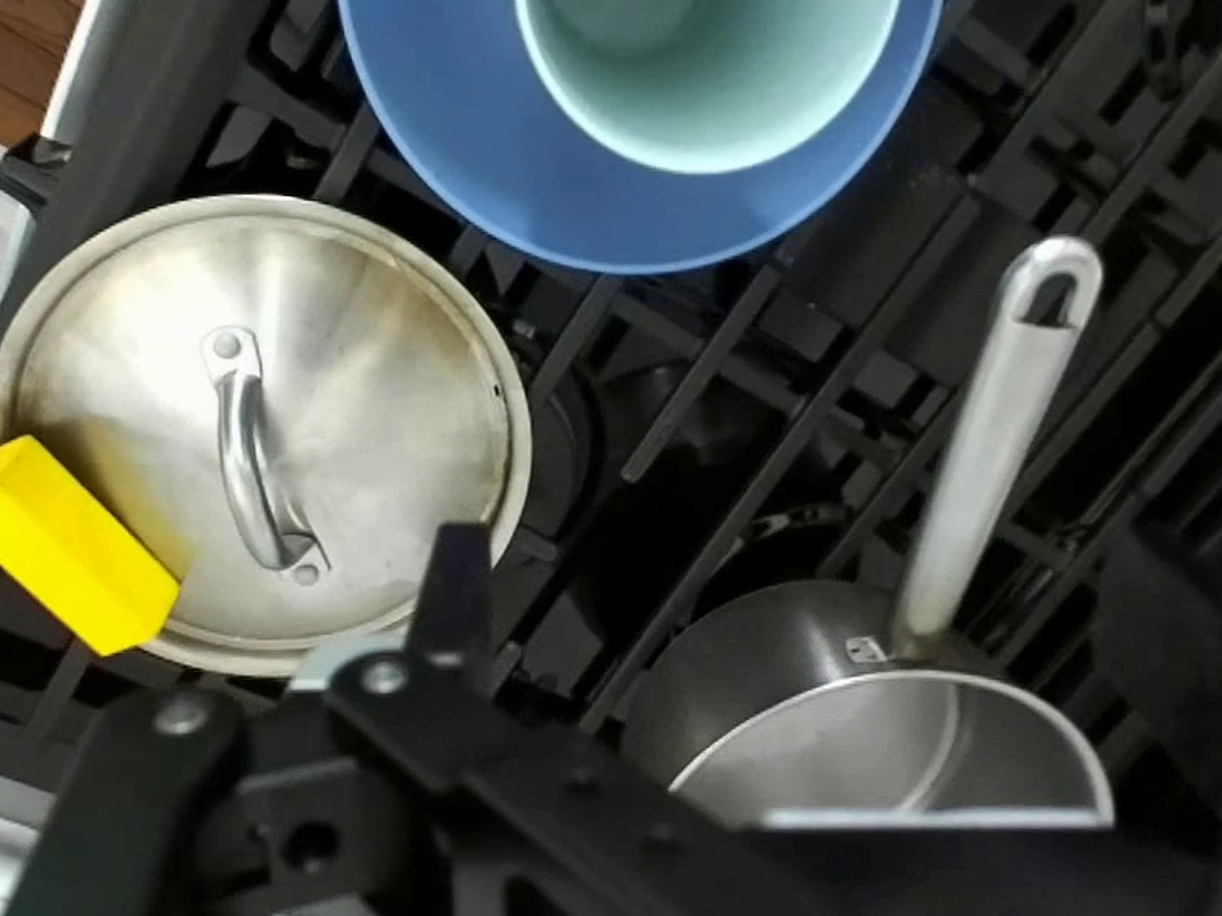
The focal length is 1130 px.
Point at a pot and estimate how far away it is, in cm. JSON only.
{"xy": [260, 373], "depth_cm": 39.7}
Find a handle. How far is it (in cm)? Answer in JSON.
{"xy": [1049, 288], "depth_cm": 33.2}
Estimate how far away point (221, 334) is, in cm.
39.3
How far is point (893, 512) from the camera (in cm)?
48.0
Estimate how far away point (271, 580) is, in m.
0.437
